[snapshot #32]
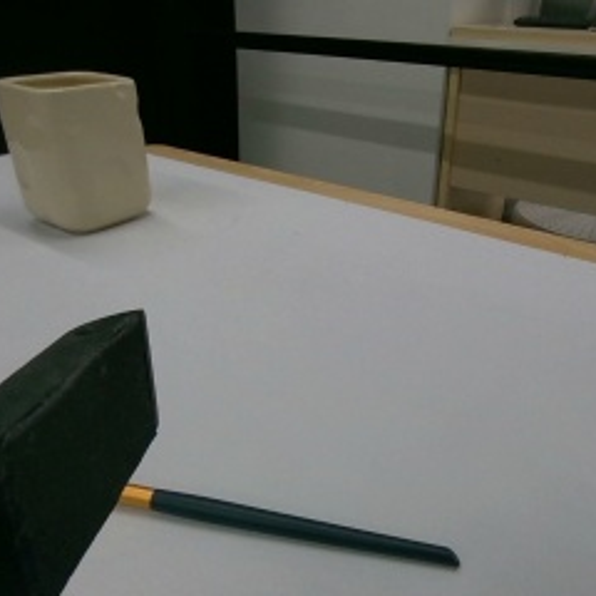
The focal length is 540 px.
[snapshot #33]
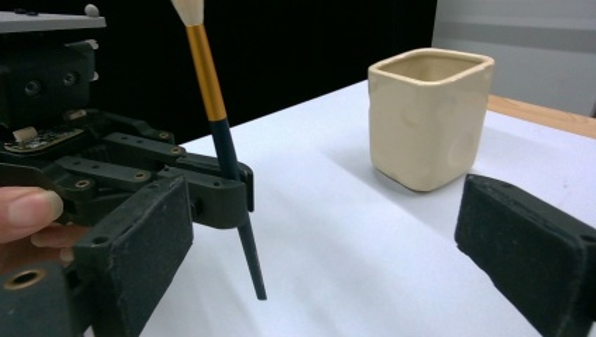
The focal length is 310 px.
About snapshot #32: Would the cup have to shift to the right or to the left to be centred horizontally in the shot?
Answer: right
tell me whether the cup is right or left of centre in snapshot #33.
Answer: right
